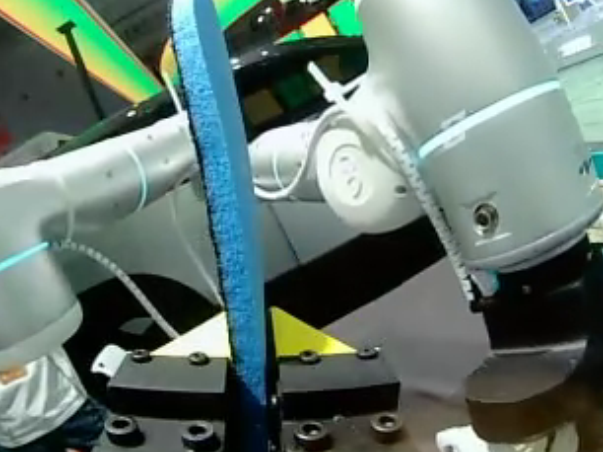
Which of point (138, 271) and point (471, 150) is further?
point (138, 271)

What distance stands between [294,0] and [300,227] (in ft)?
17.692

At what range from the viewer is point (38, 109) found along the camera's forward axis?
5559mm

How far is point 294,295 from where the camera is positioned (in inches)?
108.63

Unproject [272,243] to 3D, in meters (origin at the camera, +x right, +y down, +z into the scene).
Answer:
(-0.182, 0.114, 2.693)

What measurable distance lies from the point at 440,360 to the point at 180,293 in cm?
223.3

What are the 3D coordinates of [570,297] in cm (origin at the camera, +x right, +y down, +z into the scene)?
(14.1, 4.2, 18.5)

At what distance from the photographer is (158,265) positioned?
261.3 centimetres

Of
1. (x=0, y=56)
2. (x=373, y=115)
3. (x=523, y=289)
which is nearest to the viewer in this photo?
(x=523, y=289)

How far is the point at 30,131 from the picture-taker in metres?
5.552

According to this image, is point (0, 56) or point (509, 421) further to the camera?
point (0, 56)

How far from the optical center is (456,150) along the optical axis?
0.200m

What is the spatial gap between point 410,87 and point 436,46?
1.10 inches

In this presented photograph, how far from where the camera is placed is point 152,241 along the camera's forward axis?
102.00 inches

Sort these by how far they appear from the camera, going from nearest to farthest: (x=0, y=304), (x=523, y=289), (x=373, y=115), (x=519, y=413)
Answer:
(x=519, y=413), (x=523, y=289), (x=373, y=115), (x=0, y=304)

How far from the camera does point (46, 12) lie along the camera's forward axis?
16.138ft

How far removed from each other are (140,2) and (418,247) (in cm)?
639.7

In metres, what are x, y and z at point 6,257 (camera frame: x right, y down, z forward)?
(-0.261, 0.039, 0.308)

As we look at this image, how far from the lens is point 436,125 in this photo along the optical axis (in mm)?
207

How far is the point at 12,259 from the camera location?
0.312m

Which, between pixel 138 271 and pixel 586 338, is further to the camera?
pixel 138 271

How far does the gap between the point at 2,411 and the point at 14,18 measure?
6.277 metres

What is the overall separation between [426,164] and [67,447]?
1435 mm
